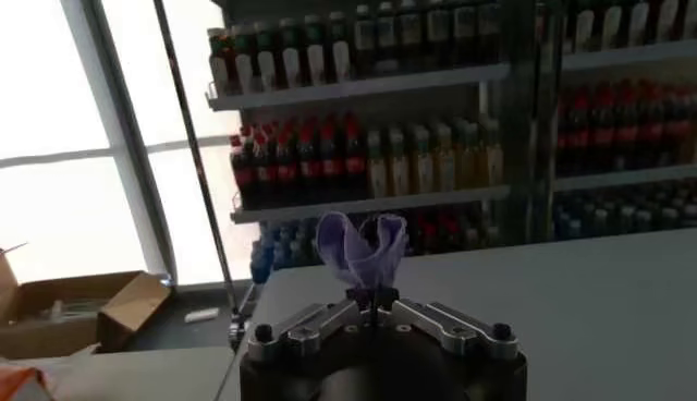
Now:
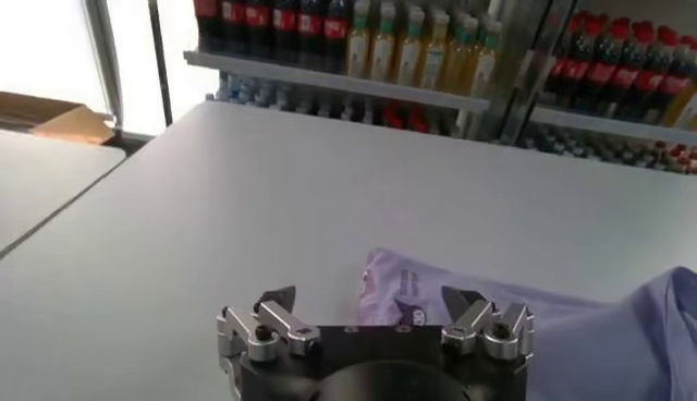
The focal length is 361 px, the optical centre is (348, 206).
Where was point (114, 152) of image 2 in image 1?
[225, 349]
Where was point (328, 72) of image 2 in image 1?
[356, 200]
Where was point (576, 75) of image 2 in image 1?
[581, 144]
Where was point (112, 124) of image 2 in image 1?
[167, 282]
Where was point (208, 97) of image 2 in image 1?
[255, 245]
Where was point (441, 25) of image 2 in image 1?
[446, 136]
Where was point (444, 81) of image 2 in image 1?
[462, 179]
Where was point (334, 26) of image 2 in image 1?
[354, 162]
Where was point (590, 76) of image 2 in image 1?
[594, 141]
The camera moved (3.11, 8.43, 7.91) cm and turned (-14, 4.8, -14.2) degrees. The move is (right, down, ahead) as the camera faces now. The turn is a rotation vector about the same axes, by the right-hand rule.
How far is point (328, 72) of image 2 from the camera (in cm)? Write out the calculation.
Match in image 1: (356, 200)
Lens distortion: small
Corrected for the turn = (356, 200) rotated by (14, -4.8, 14.2) degrees = (338, 109)
Parallax in y = 109 - 72 = 37 px
Pixels from centre = 109 - 206 = -97 px
Depth = (focal length × move down - pixels from centre × move ahead) / parallax = (361 × 8.43 - (-97) × 7.91) / 37 = (3043.23 - (-767.27)) / 37 = 3810.5 / 37 = 103.0 cm
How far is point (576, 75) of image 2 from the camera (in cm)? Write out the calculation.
Match in image 1: (581, 144)
Lens distortion: small
Corrected for the turn = (581, 144) rotated by (14, -4.8, 14.2) degrees = (570, 112)
Parallax in y = 112 - 75 = 37 px
Pixels from centre = 112 - 206 = -94 px
Depth = (focal length × move down - pixels from centre × move ahead) / parallax = (361 × 8.43 - (-94) × 7.91) / 37 = (3043.23 - (-743.54)) / 37 = 3786.77 / 37 = 102.3 cm
